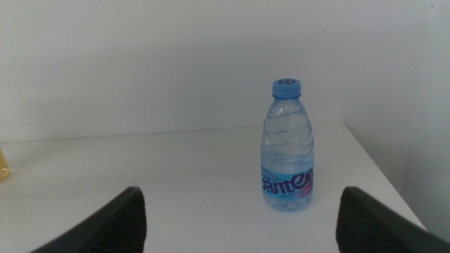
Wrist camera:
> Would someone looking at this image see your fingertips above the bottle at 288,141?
No
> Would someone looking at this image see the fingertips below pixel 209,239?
No
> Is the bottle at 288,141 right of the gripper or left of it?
Right
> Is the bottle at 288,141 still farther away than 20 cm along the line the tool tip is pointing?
Yes
